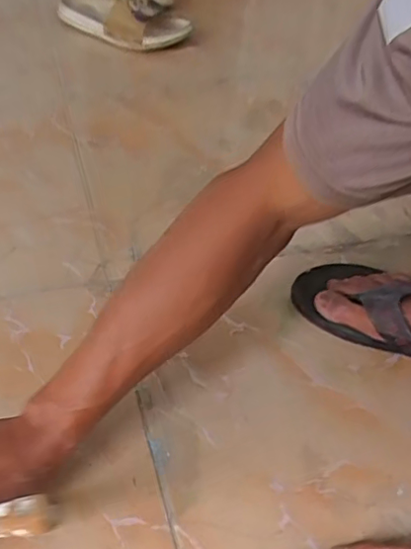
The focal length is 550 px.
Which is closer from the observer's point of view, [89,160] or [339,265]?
[339,265]

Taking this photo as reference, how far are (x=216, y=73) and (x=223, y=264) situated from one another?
0.681 metres

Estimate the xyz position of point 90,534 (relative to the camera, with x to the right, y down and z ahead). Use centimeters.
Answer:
(-9.7, 22.1, 42.9)

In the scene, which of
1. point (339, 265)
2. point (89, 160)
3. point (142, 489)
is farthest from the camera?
point (89, 160)

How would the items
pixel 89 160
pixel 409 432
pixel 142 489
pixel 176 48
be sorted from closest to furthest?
1. pixel 142 489
2. pixel 409 432
3. pixel 89 160
4. pixel 176 48

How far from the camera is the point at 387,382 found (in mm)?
584

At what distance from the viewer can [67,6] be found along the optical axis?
1067mm

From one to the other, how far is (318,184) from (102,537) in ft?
1.054

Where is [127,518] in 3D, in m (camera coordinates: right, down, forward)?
(-0.067, 0.211, 0.442)

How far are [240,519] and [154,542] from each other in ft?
0.255

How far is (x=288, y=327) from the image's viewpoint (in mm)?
622

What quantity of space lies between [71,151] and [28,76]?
0.903 ft

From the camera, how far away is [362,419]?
1.779 feet

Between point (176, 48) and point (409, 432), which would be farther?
point (176, 48)

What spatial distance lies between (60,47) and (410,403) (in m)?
0.853

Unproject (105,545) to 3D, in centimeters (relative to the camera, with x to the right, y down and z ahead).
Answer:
(-8.3, 22.7, 42.3)

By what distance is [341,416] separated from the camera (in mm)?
543

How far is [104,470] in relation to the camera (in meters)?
0.473

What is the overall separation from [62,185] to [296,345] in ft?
1.226

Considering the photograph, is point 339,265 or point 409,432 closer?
point 409,432

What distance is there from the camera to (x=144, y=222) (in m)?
0.711

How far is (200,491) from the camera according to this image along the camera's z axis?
0.468 m

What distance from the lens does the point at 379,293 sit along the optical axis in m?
0.595
